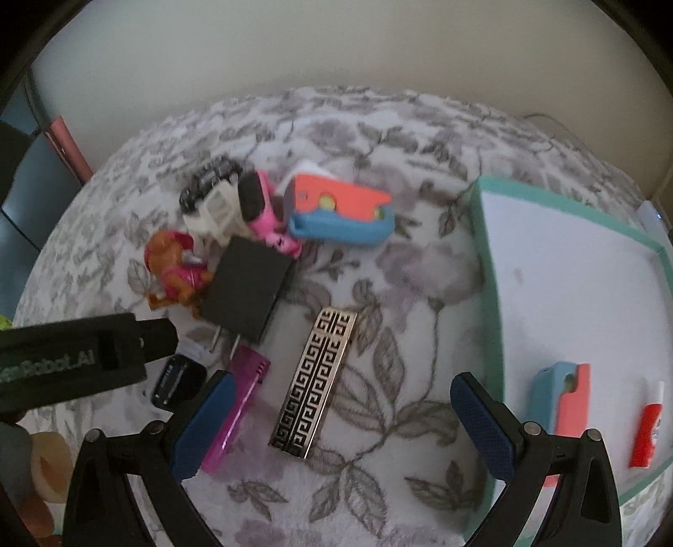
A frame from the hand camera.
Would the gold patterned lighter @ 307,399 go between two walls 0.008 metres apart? no
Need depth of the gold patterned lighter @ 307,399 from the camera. That's 11.7 centimetres.
